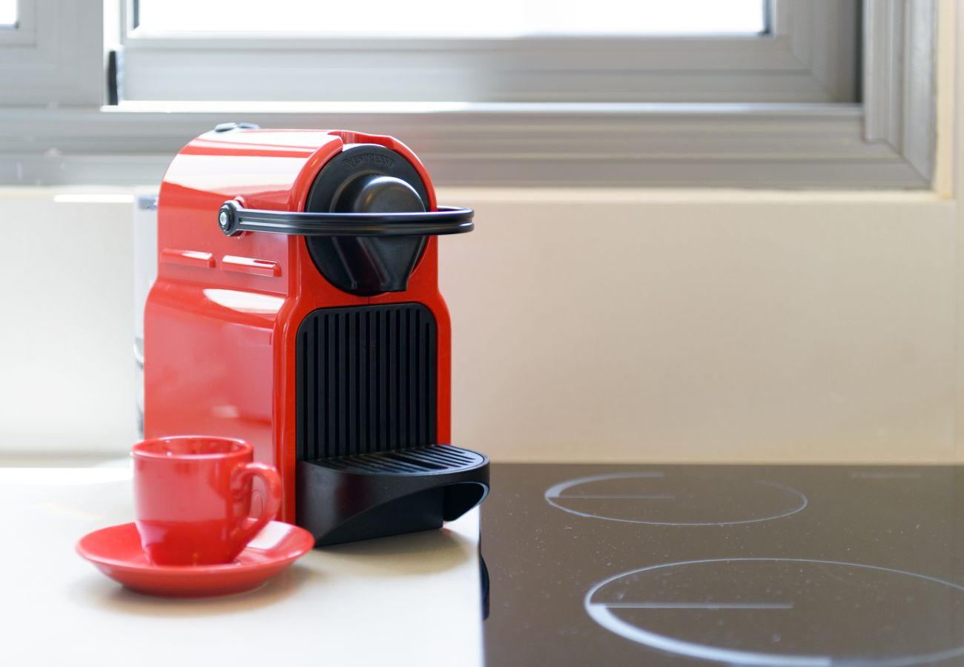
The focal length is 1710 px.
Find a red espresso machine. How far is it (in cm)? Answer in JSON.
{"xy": [311, 323], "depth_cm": 97.4}
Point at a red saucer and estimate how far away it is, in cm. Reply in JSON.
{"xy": [191, 577], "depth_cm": 85.8}
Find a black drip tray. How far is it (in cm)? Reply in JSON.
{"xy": [388, 490], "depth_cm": 93.9}
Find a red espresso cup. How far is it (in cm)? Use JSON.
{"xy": [199, 497], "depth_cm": 87.7}
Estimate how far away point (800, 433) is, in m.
1.270
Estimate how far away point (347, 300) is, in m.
0.989
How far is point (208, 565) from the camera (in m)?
0.887
